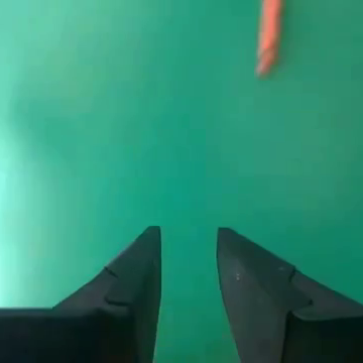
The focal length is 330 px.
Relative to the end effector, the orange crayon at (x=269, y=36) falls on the right.
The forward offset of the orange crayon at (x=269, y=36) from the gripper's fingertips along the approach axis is 150 mm.
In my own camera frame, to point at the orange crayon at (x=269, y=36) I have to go up.
